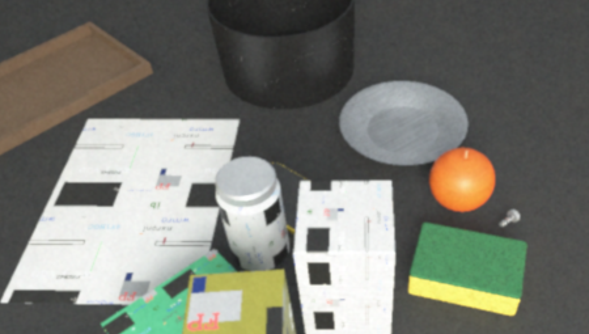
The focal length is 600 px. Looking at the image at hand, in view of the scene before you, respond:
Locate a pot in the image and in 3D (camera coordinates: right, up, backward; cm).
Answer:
(280, 13), at (-1.9, 23.6, -96.0)

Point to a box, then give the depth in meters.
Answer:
(346, 275), 0.434 meters

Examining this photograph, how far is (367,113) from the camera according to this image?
815mm

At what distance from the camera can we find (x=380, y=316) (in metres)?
0.471

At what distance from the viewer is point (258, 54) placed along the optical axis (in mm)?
788

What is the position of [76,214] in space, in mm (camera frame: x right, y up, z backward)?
(-258, -58, -739)

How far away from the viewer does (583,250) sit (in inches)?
24.77

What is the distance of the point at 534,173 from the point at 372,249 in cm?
39.2

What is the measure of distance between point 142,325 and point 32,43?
651 mm

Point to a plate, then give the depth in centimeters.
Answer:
[403, 122], 80.1 centimeters

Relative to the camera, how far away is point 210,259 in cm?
57.5

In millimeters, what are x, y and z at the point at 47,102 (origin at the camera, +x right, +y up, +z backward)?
(-346, 88, -896)

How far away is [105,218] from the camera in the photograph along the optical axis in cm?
73.0

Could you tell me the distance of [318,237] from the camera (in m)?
0.427

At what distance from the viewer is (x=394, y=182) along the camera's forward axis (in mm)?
729
